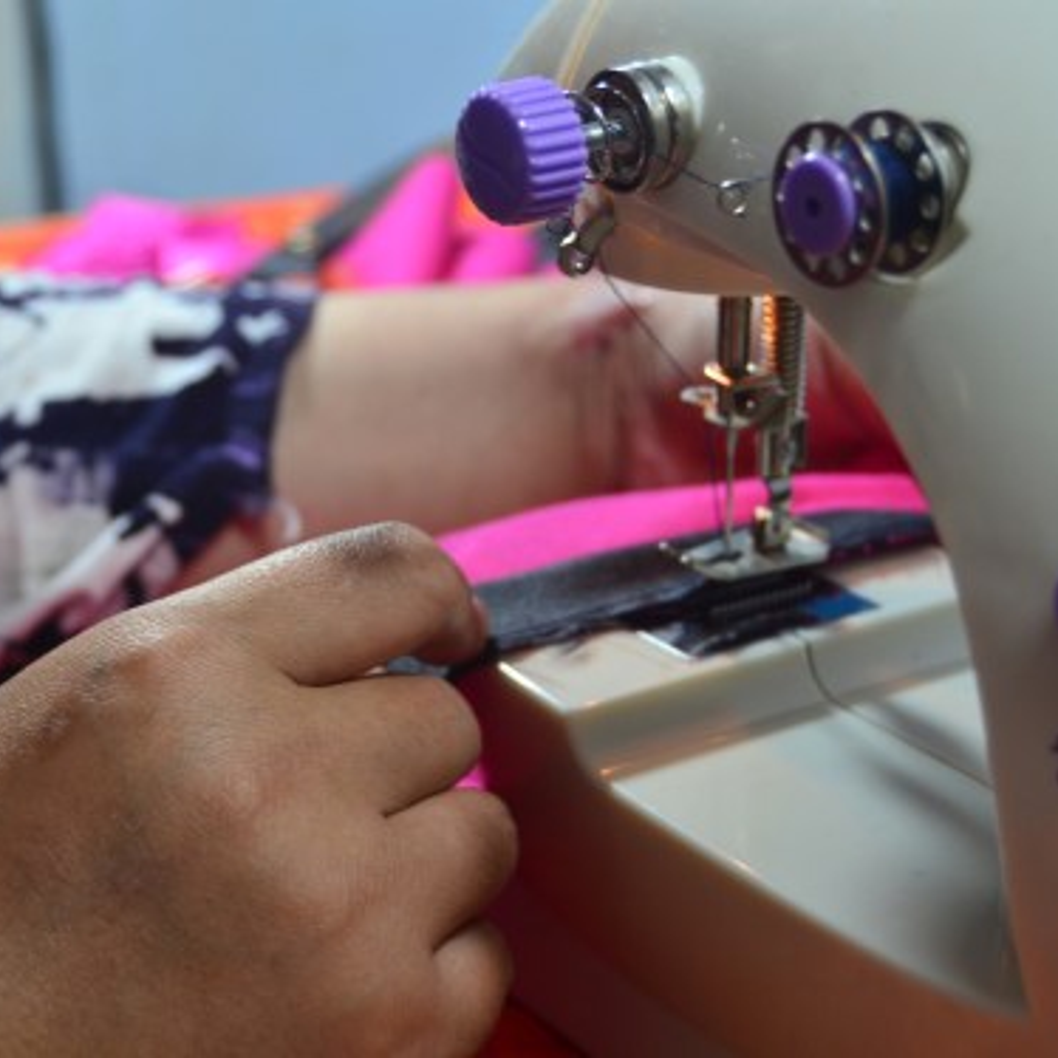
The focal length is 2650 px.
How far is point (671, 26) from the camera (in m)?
0.328
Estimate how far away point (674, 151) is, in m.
0.328
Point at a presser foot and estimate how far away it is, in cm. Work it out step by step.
Position in the image: (753, 555)
Endpoints: (669, 553), (827, 547)
Size in the image = √((827 - 669)² + (553 - 547)²) = 158 px
True size ≈ 2.3 cm
Distance from the camera = focal length × true size / size in the image = 2650 × 2.3 / 158 = 38.6 cm
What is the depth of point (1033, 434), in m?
0.292
